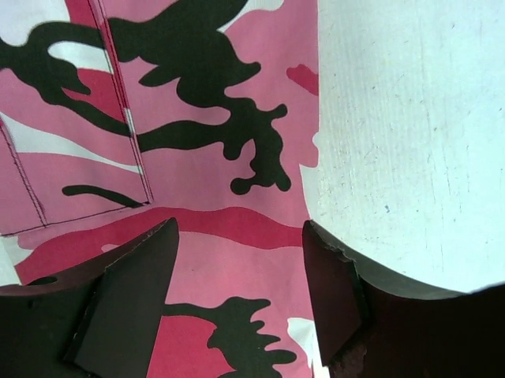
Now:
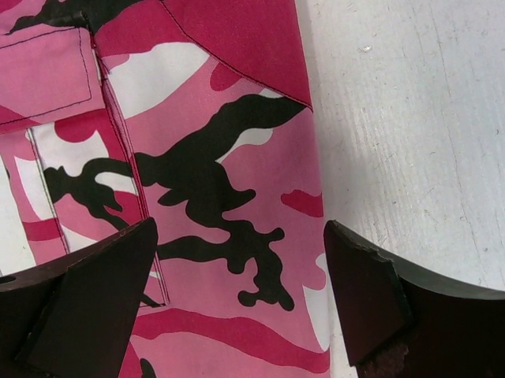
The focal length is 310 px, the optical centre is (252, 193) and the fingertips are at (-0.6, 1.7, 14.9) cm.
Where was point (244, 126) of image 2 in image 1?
out of view
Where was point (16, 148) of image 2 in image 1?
out of view
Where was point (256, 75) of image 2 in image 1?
out of view
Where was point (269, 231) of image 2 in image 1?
[272, 107]
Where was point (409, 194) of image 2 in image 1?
[386, 80]
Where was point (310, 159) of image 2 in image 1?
[314, 34]
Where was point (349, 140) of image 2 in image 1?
[339, 23]
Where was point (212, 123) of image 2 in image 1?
out of view
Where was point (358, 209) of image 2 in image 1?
[343, 94]
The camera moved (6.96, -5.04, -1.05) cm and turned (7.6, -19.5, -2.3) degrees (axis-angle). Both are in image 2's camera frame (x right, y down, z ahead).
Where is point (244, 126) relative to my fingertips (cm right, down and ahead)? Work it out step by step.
In image 1: out of view, so can't triangulate
Estimated depth ~ 18.5 cm
Right of the camera = (x - centre x) * depth / focal length = (244 - 252) * 18.5 / 310 = -0.5 cm
Down from the camera = (y - centre y) * depth / focal length = (126 - 193) * 18.5 / 310 = -4.0 cm
Offset = (right, down, depth) - fingertips = (-0.5, -4.0, 18.5) - (-0.6, 1.7, 14.9) = (0.1, -5.7, 3.6) cm
If I closed now, would that point be between the fingertips? no
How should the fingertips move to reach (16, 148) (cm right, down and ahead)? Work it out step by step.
In image 1: out of view, so can't triangulate
Estimated depth ~ 22.5 cm
Right of the camera ~ -17.4 cm
Down from the camera ~ -3.3 cm
Offset = (right, down, depth) - fingertips = (-17.4, -3.3, 22.5) - (-0.6, 1.7, 14.9) = (-16.8, -5.0, 7.6) cm
If I closed now, would that point be between the fingertips? no
